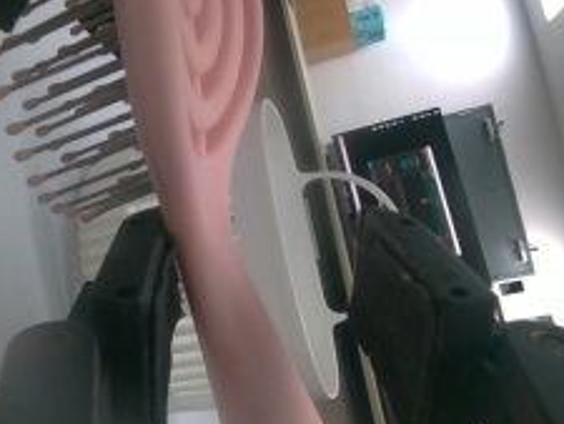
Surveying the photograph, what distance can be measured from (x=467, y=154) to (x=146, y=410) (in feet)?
14.040

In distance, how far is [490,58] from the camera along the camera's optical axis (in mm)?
4109

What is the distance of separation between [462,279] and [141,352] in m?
0.043

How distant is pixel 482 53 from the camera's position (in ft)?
13.534

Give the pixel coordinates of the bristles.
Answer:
[63,76]

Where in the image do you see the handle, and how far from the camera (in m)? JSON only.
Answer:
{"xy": [239, 329], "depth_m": 0.095}

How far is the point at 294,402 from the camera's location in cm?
9.4

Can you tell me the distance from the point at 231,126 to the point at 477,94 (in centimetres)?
434.3

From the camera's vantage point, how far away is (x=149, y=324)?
0.071 m

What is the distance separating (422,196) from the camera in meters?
1.820

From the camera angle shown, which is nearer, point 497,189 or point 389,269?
point 389,269

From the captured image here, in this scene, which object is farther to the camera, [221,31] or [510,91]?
[510,91]

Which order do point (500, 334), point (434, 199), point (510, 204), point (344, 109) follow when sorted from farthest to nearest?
point (344, 109)
point (510, 204)
point (434, 199)
point (500, 334)

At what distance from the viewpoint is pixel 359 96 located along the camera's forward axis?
14.246 ft

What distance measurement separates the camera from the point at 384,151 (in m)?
1.858

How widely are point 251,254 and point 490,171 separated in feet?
13.497

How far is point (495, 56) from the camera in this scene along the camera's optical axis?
161.34 inches

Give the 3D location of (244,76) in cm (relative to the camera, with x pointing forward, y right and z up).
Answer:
(11.3, -0.8, 2.8)

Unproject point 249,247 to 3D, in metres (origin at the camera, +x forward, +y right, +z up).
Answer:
(0.230, -0.014, -0.015)
